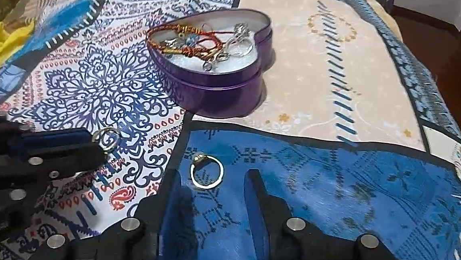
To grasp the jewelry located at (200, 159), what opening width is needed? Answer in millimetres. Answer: The jewelry located at (200, 159): about 20 millimetres.
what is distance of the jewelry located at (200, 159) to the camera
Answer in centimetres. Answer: Looks like 14.4 centimetres.
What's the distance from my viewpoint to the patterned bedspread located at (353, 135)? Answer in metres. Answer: Maybe 0.137 metres.
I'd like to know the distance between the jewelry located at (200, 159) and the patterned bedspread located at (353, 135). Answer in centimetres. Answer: Estimated: 9.8 centimetres.
